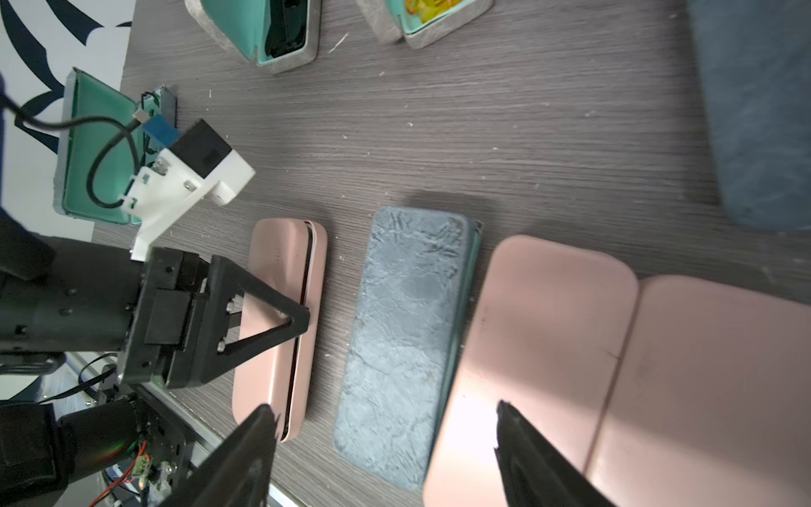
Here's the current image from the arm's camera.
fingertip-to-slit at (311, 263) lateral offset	Left by 6.8cm
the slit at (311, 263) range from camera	22.5cm
